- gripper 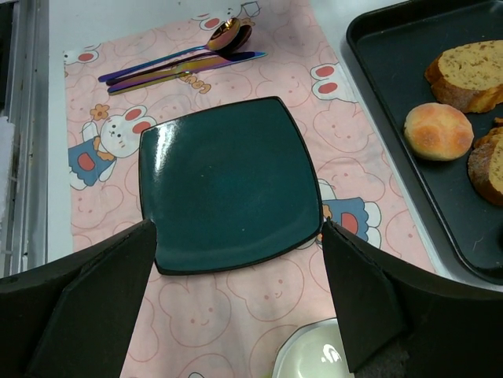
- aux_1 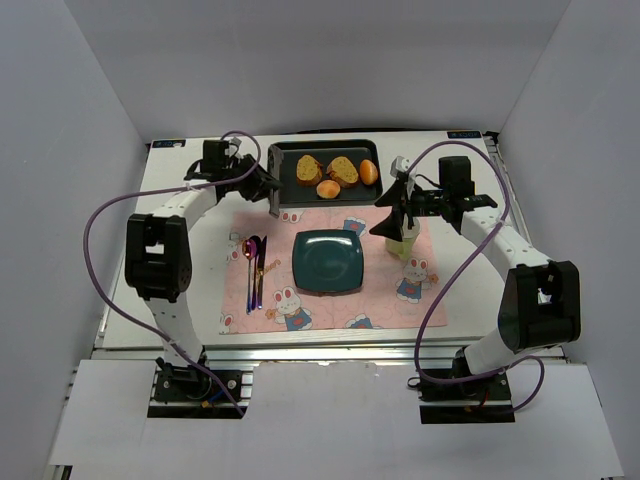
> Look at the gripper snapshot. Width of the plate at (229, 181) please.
Roughly 19 centimetres.
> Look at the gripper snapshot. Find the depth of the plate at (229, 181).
Roughly 33 centimetres.
